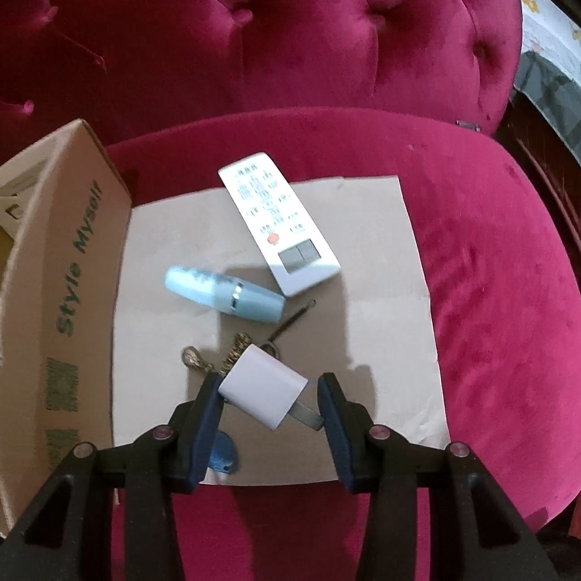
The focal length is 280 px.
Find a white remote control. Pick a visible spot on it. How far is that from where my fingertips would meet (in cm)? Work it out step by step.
Where the fingertips would meet: at (273, 384), depth ≈ 12.9 cm
White remote control: at (300, 259), depth ≈ 19.7 cm
Ahead = object depth - fingertip depth = 19.7 - 12.9 = 6.8 cm
Right of the fingertips ≈ 2.0 cm
Down from the fingertips ≈ -7.2 cm
Distance = √(ahead² + right² + down²) = √(6.8² + 2.0² + (-7.2)²) = 10.1 cm
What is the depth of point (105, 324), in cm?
19.3
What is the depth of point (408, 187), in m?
0.229
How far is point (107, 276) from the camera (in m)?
0.200
